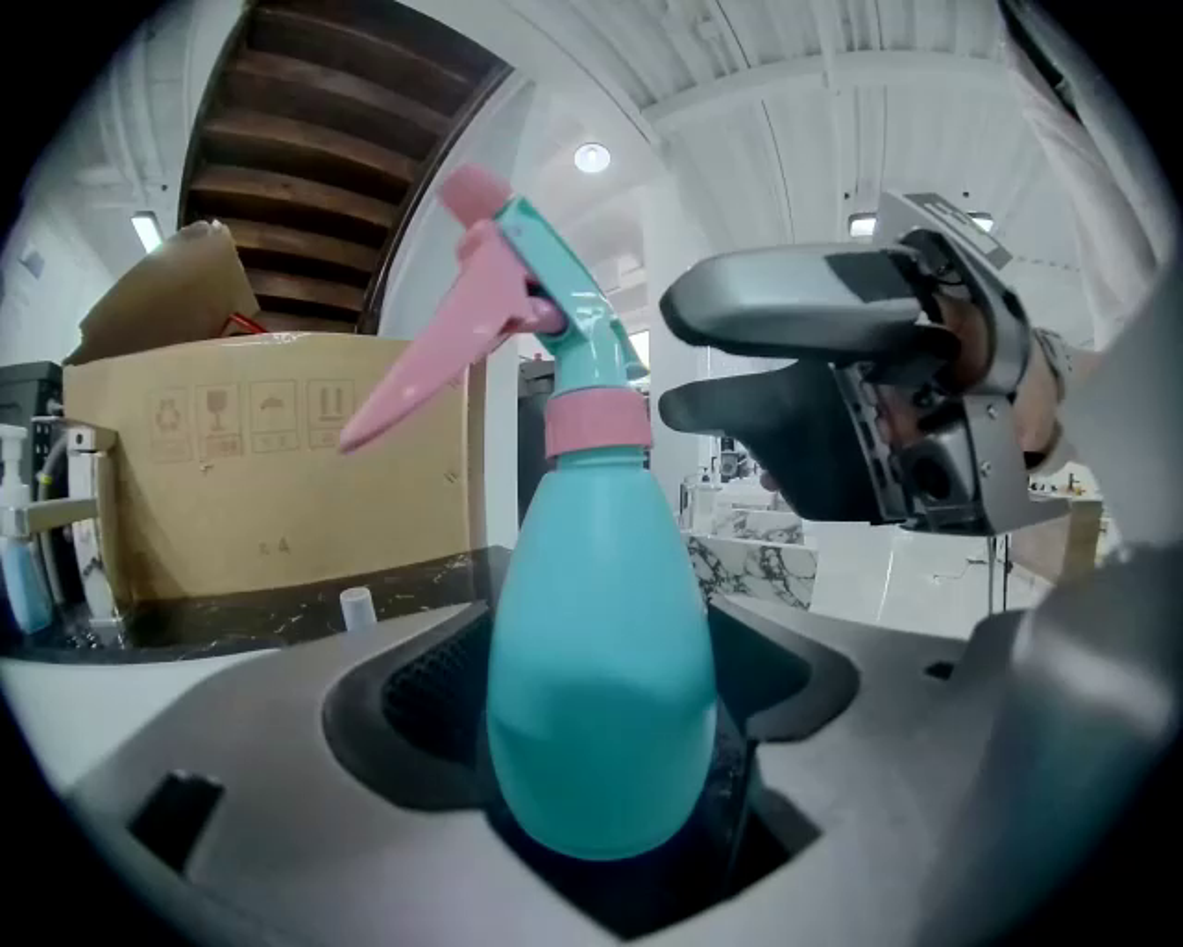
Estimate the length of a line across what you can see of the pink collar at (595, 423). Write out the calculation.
True size ≈ 1.5 cm
Endpoints: (591, 389), (599, 446)
Size in pixels = √((599 - 591)² + (446 - 389)²) = 58 px
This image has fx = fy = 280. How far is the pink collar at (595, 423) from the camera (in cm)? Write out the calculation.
Distance from the camera = focal length × true size / size in pixels = 280 × 1.5 / 58 = 7.2 cm
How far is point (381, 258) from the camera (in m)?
1.10
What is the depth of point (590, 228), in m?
2.38
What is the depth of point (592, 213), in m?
2.18
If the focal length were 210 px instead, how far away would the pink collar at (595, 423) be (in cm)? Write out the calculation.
Distance from the camera = focal length × true size / size in pixels = 210 × 1.5 / 58 = 5.4 cm
